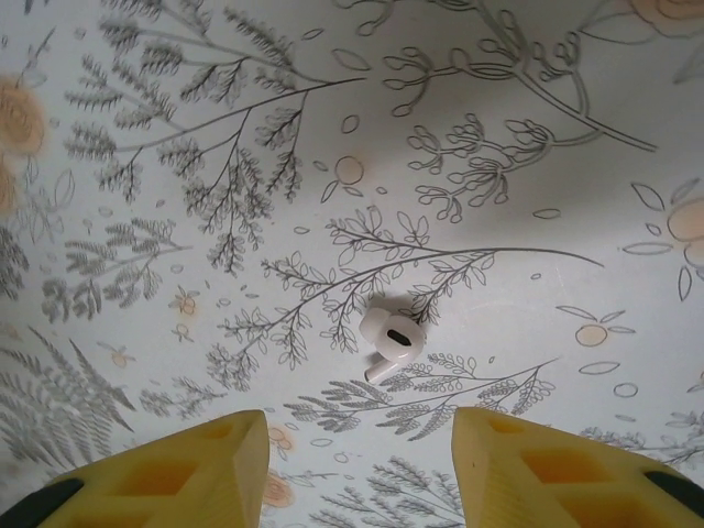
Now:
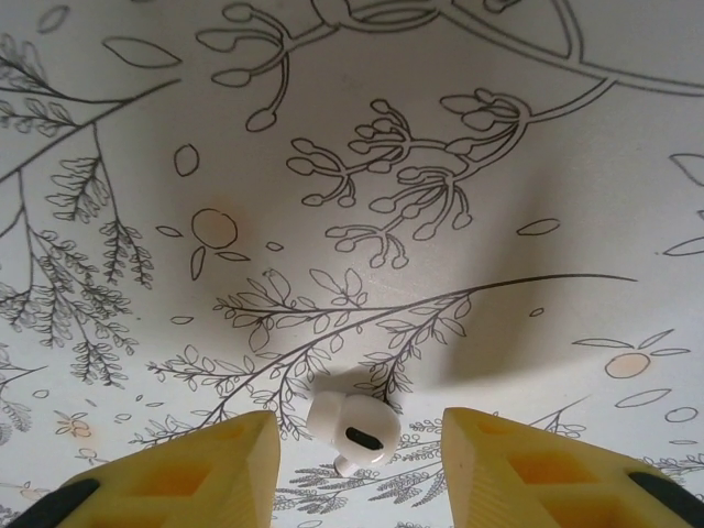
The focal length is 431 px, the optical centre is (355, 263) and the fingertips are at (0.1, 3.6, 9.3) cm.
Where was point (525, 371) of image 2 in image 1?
[520, 324]
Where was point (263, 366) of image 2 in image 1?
[341, 280]
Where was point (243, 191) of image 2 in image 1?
[375, 150]
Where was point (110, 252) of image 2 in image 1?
[277, 172]
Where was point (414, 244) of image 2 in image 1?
[468, 208]
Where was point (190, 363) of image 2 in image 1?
[292, 266]
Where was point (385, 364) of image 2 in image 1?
[425, 296]
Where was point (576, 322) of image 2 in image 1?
[561, 291]
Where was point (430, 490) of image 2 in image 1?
[426, 425]
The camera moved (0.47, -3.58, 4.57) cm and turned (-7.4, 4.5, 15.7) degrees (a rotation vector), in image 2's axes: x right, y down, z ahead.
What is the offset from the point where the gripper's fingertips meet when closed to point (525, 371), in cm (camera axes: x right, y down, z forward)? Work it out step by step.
Match in image 1: (520, 324)
Lens distortion: small
With the camera's turn undone = (520, 324) rotated by (7.4, -4.5, -15.7) degrees = (485, 227)
Parallax in y = 227 - 371 = -144 px
Pixels from centre = 227 - 263 = -36 px
Depth = (focal length * move down - pixels from centre * move ahead) / parallax = (431 * (-3.58) - (-36) * 4.57) / (-144) = (-1542.98 - (-164.52)) / (-144) = -1378.46 / (-144) = 9.6 cm
Right of the camera = (x - centre x) * depth / focal length = (525 - 355) * 9.6 / 431 = 3.8 cm
Down from the camera = (y - centre y) * depth / focal length = (371 - 263) * 9.6 / 431 = 2.4 cm
From the fingertips = (right, down, depth) - fingertips = (3.8, 2.4, 9.6) - (0.1, 3.6, 9.3) = (3.7, -1.2, 0.3) cm
If I closed now, would that point be between the fingertips? maybe
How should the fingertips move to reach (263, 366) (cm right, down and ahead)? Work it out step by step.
Match in image 1: (341, 280)
Lens distortion: small
With the camera's turn undone = (341, 280) rotated by (7.4, -4.5, -15.7) degrees = (305, 233)
Parallax in y = 233 - 366 = -133 px
Pixels from centre = 233 - 263 = -30 px
Depth = (focal length * move down - pixels from centre * move ahead) / parallax = (431 * (-3.58) - (-30) * 4.57) / (-133) = (-1542.98 - (-137.1)) / (-133) = -1405.88 / (-133) = 10.6 cm
Right of the camera = (x - centre x) * depth / focal length = (263 - 355) * 10.6 / 431 = -2.3 cm
Down from the camera = (y - centre y) * depth / focal length = (366 - 263) * 10.6 / 431 = 2.5 cm
From the fingertips = (right, down, depth) - fingertips = (-2.3, 2.5, 10.6) - (0.1, 3.6, 9.3) = (-2.4, -1.1, 1.3) cm
If I closed now, would that point be between the fingertips? no
